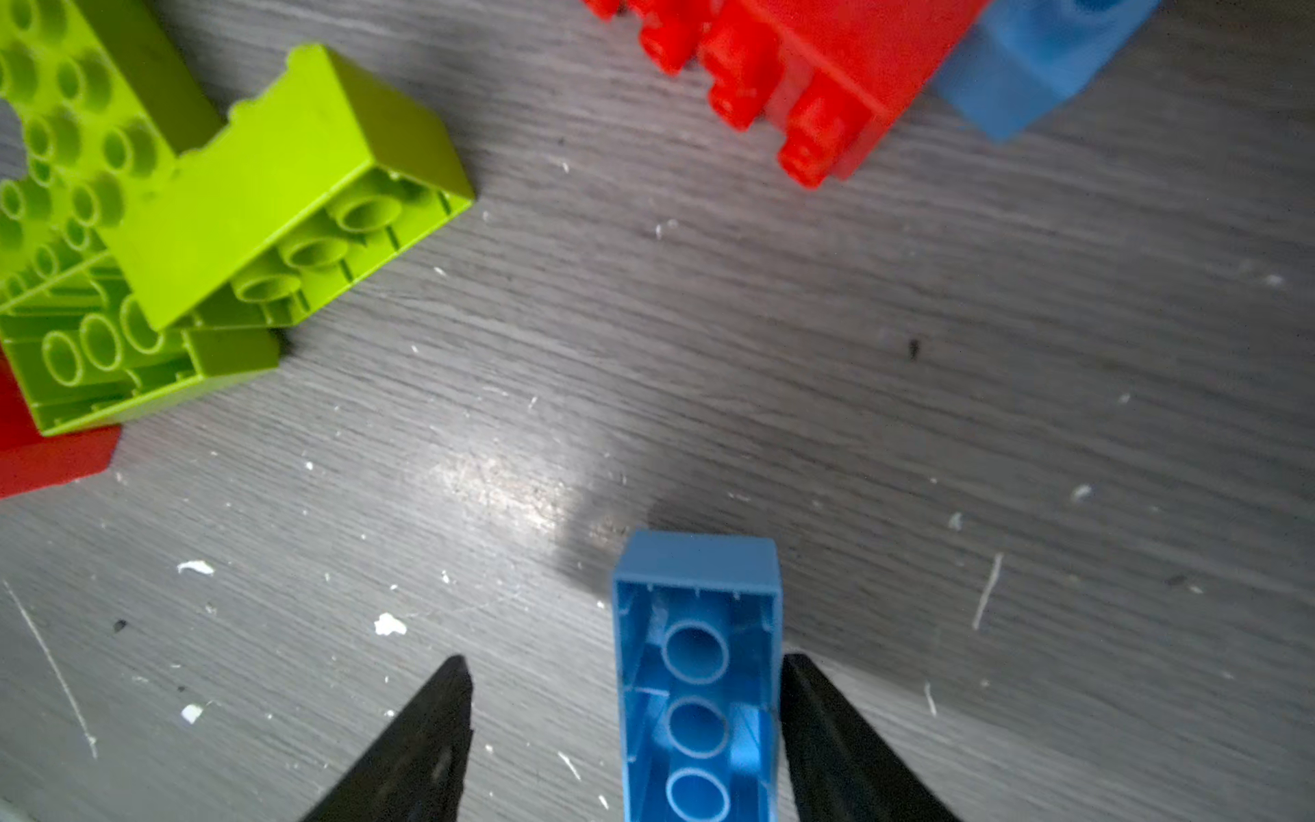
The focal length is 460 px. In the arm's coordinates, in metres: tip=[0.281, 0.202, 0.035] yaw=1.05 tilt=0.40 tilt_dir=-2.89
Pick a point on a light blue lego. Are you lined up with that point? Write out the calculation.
Light blue lego: at (697, 675)
Going straight down, the gripper lands at: (626, 677)
Offset right in the picture: about 0.015 m
Offset up in the picture: about 0.006 m
Picture right, in the arm's axes = (cos(yaw), sin(yaw)) = (cos(1.05), sin(1.05)) = (0.498, 0.867)
Picture up, in the arm's axes = (-sin(yaw), cos(yaw)) = (-0.867, 0.498)
Move = offset right * picture right + offset up * picture up = 0.015 * (0.498, 0.867) + 0.006 * (-0.867, 0.498) = (0.002, 0.016) m
Target = tip + move = (0.281, 0.202) + (0.002, 0.016) = (0.283, 0.218) m
Length of the move = sqrt(0.002^2 + 0.016^2) = 0.016 m
Lined up (within 0.02 m)? 0.016 < 0.02, so yes
